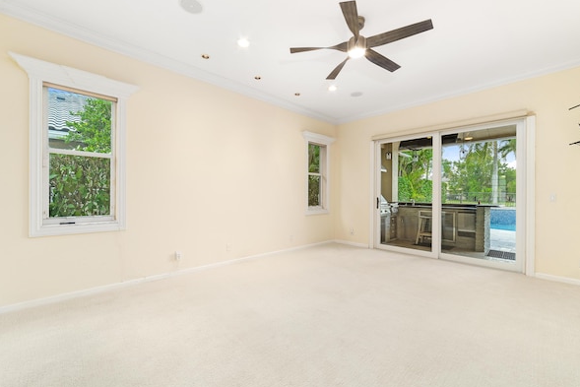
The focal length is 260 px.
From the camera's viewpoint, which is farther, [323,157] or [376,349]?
[323,157]

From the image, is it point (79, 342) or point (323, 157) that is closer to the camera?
point (79, 342)

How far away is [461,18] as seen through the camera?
2653mm

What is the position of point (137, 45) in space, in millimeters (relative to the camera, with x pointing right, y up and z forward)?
(-1891, 1833, 3324)

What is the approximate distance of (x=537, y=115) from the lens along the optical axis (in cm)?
378

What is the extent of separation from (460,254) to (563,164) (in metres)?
1.96

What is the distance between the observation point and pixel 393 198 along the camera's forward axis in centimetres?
562

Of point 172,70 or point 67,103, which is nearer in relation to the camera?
point 67,103

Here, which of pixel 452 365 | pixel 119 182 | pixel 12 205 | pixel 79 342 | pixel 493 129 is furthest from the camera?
pixel 493 129

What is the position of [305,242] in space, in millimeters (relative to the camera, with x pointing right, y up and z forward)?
(349, -1077, 5787)

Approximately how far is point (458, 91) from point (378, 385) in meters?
4.68

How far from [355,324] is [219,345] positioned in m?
1.20

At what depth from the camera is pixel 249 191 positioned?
15.5 feet

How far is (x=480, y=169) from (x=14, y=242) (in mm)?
6326

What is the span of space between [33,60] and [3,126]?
0.73 metres

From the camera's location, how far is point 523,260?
3905 mm

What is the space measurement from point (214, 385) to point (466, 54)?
4.38 metres

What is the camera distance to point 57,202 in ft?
9.92

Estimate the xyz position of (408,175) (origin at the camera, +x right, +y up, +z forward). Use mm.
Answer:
(2419, 363, 5360)

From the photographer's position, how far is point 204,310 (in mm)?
2703

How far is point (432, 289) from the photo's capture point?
328 cm

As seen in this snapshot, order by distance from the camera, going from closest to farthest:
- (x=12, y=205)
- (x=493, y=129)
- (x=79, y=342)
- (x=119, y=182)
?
(x=79, y=342) < (x=12, y=205) < (x=119, y=182) < (x=493, y=129)

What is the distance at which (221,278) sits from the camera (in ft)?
12.2
